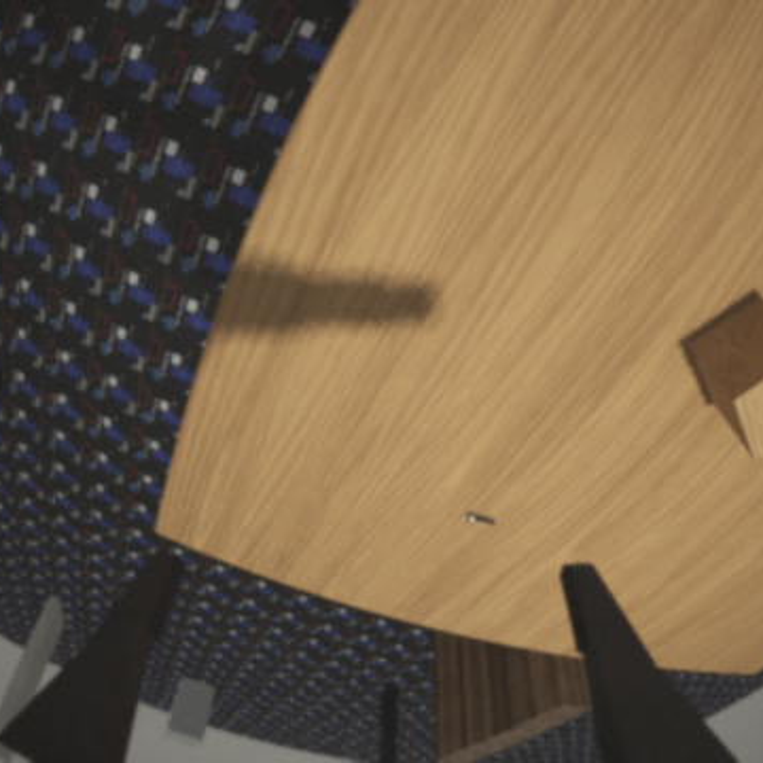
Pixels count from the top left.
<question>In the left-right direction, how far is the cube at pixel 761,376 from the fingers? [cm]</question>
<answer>right by 16.0 cm</answer>
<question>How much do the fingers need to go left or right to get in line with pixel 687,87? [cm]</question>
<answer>right by 12.1 cm</answer>
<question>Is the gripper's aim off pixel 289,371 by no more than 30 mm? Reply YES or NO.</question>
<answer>NO</answer>
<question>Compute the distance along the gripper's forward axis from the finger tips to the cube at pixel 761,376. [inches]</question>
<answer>3.2 in</answer>
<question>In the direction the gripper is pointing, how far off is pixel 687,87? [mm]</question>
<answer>125 mm</answer>
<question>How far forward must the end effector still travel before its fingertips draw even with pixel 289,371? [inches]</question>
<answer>5.0 in</answer>
